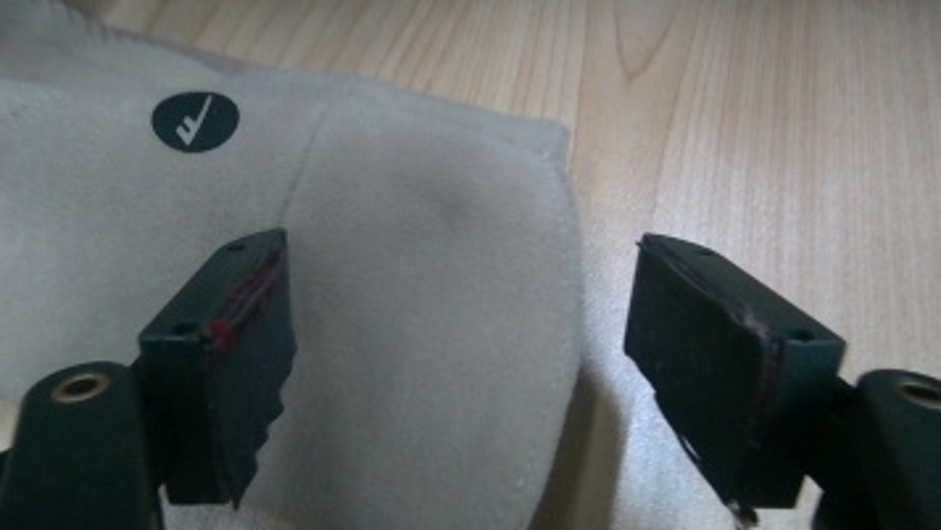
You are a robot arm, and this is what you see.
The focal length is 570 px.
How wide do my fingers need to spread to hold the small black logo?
0.6 inches
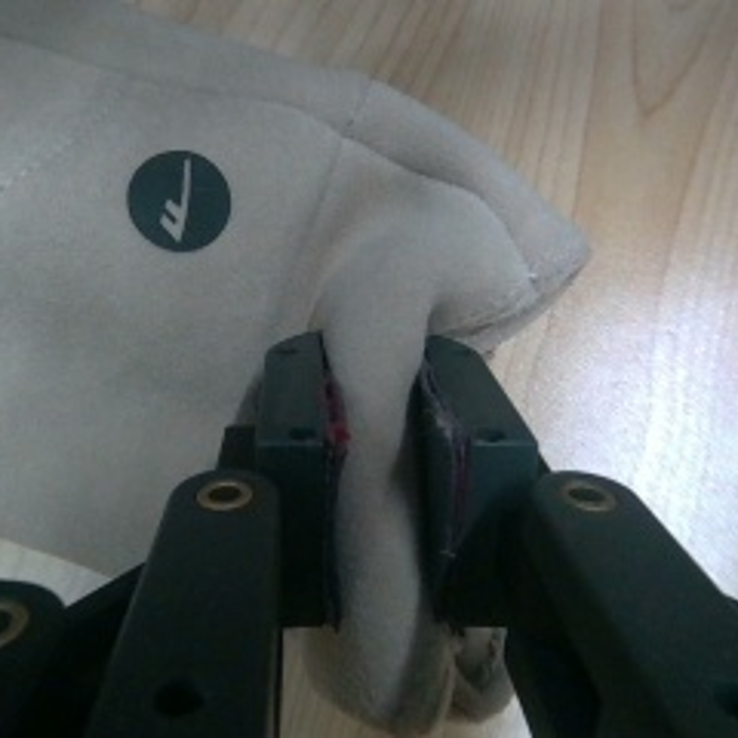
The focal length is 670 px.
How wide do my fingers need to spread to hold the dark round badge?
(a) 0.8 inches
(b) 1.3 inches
a
